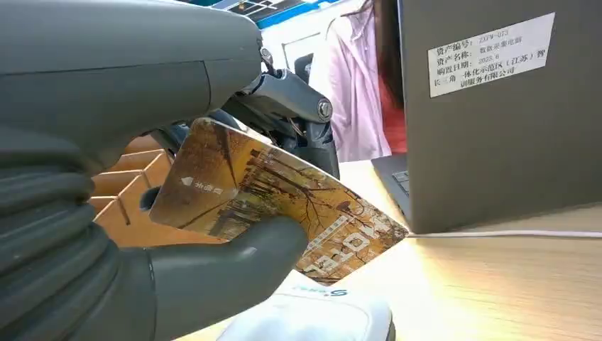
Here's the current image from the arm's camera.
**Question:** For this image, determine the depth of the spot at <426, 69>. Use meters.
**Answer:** Maybe 0.210 meters.

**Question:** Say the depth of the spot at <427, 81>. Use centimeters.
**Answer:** Its depth is about 21.4 centimeters.

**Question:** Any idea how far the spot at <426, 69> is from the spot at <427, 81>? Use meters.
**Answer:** Estimated: 0.008 meters.

